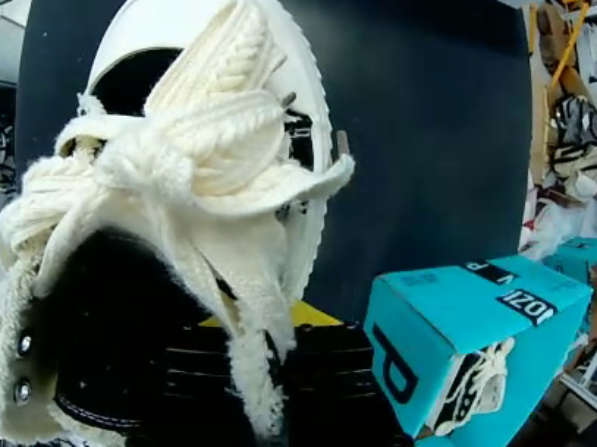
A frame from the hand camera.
Input: what is distance between the surface at x=443, y=5 and the surface at x=496, y=113
[1] 109 mm
[2] 159 mm
Output: [2] 159 mm
Input: what is distance between the surface at x=475, y=122 and the surface at x=412, y=46
[1] 60 mm
[2] 128 mm
[3] 28 mm
[4] 271 mm
Output: [2] 128 mm
Input: what is distance between the surface at x=255, y=383 and the surface at x=40, y=244
[1] 63 mm
[2] 41 mm
Output: [1] 63 mm
